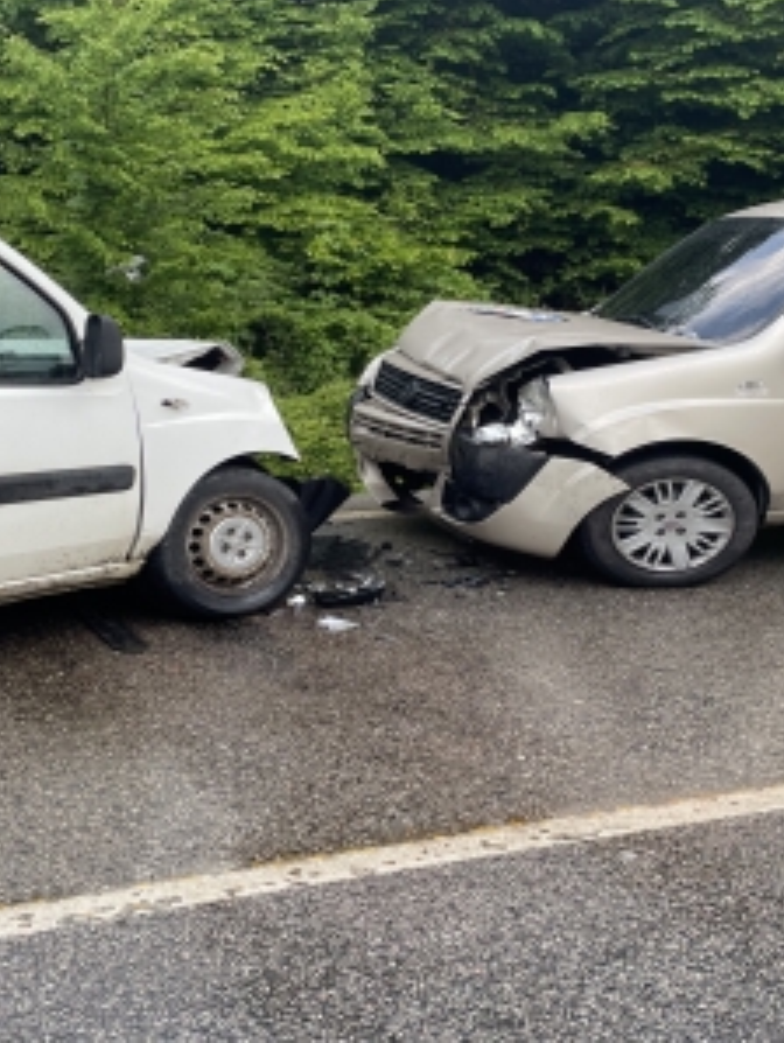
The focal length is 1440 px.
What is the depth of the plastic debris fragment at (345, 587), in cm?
578.5
